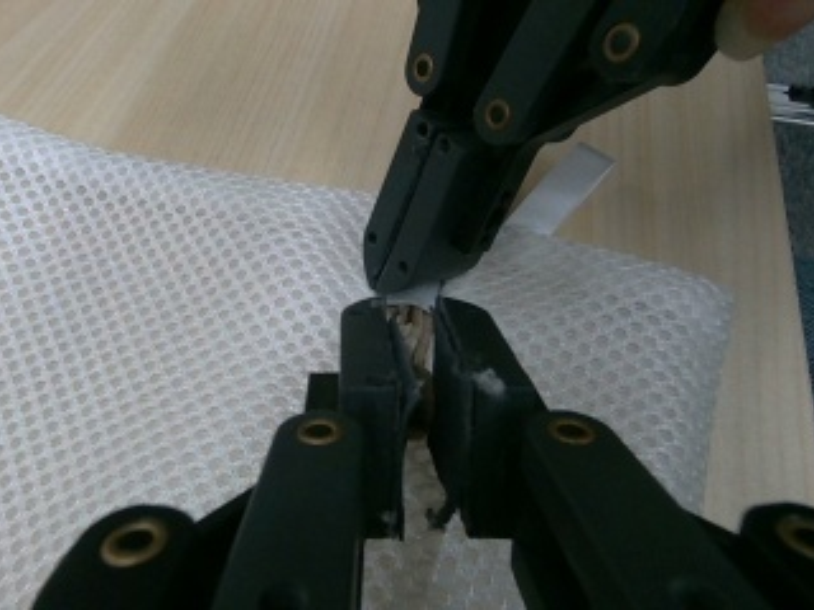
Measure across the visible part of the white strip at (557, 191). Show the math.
Actual size ≈ 1.2 cm
Opposite edges: (542, 178), (576, 207)
Size in the image = √((576 - 542)² + (207 - 178)²) = 45 px
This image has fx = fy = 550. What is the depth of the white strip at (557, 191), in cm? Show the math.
Distance = focal length × actual size / size in the image = 550 × 1.2 / 45 = 14.7 cm
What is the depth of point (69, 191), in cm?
15.1
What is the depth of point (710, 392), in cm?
11.6
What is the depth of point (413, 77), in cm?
10.8
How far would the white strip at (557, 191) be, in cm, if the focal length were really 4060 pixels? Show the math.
Distance = focal length × actual size / size in the image = 4060 × 1.2 / 45 = 108.3 cm
